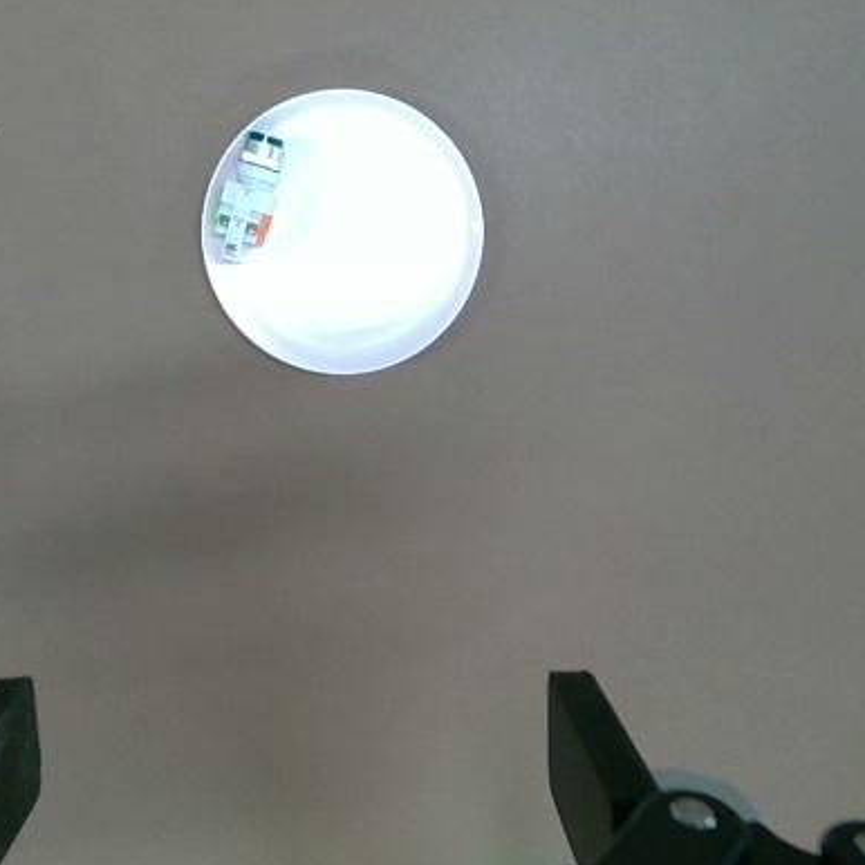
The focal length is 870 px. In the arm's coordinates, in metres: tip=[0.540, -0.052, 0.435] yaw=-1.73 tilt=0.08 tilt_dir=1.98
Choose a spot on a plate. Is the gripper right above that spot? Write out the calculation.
Plate: at (361, 270)
Going straight down, the gripper lands at: (369, 365)
Offset right in the picture: about -0.005 m
Offset up in the picture: about 0.062 m
Picture right, in the arm's axes = (cos(yaw), sin(yaw)) = (cos(-1.73), sin(-1.73)) = (-0.159, -0.987)
Picture up, in the arm's axes = (-sin(yaw), cos(yaw)) = (0.987, -0.159)
Move = offset right * picture right + offset up * picture up = -0.005 * (-0.159, -0.987) + 0.062 * (0.987, -0.159) = (0.062, -0.005) m
Goal = tip + move = (0.540, -0.052) + (0.062, -0.005) = (0.602, -0.057) m
Length of the move = sqrt(0.062^2 + (-0.005)^2) = 0.062 m
Lined up (within 0.02 m)? 0.062 >= 0.02, so no
